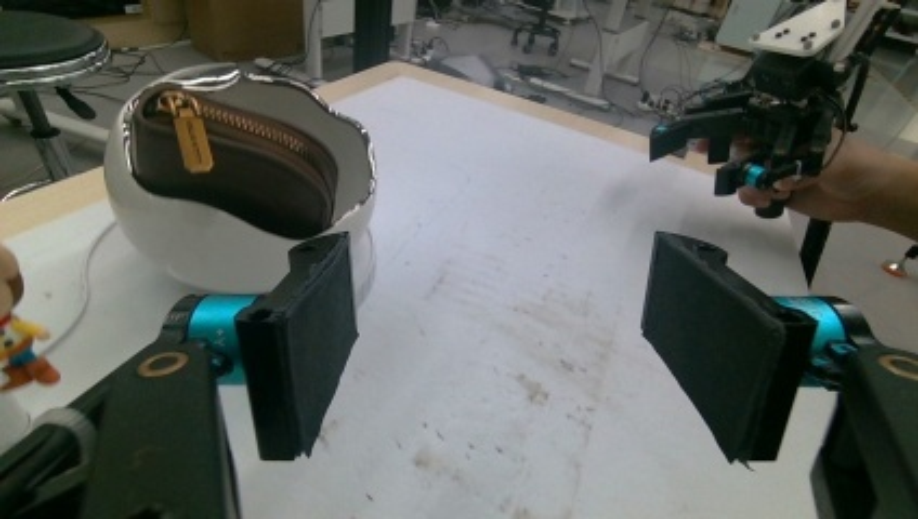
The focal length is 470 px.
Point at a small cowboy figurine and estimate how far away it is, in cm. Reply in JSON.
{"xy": [27, 368], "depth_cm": 14.7}
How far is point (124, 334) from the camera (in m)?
0.235
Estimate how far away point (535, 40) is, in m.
3.528
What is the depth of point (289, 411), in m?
0.074
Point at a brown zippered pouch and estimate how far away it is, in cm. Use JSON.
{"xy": [221, 156], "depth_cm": 19.0}
